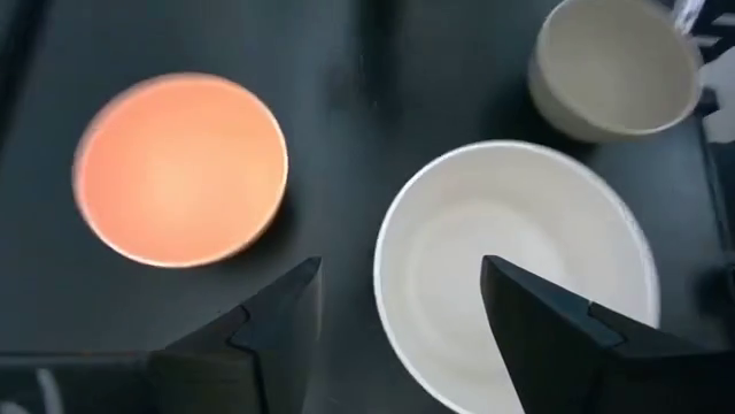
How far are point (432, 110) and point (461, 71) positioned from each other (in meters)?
0.06

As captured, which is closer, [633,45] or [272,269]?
[272,269]

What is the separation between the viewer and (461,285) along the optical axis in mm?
312

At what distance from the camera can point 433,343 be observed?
279 mm

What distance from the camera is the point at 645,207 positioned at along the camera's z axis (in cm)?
39.7

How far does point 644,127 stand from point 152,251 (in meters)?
0.45

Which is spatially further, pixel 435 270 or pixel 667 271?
pixel 667 271

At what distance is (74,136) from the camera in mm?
359

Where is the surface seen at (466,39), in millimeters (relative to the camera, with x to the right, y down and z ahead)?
(113, -200, 433)

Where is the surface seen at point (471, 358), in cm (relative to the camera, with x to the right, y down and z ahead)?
(7.5, 11.0, 27.6)

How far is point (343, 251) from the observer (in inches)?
13.90

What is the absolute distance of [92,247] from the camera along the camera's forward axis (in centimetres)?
33.3

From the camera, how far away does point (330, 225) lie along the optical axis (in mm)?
358

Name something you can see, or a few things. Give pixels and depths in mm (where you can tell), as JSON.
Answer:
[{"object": "coral-pink bowl", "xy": [179, 167], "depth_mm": 334}, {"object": "top bowl", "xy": [518, 259]}]

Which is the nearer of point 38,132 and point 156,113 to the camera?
point 156,113

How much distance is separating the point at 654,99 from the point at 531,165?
8.53 inches

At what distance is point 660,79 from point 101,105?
0.56 meters

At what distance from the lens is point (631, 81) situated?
38.9cm
